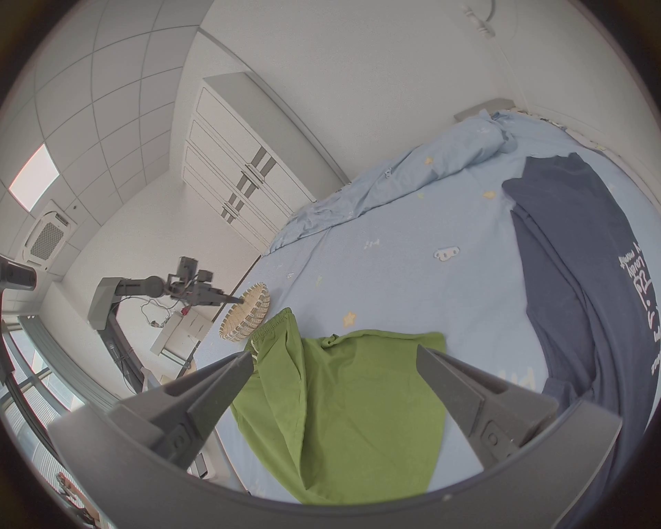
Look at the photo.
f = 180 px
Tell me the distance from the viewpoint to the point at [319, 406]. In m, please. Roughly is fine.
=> 0.25m from the camera.
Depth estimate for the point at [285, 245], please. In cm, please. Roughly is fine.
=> Somewhere near 118cm.
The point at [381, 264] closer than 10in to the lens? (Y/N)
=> N.
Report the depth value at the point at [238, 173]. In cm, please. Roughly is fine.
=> It's 152cm away.
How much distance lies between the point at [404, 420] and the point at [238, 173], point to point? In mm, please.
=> It comes to 2007mm.
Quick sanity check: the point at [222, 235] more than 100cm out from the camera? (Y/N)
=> Y.
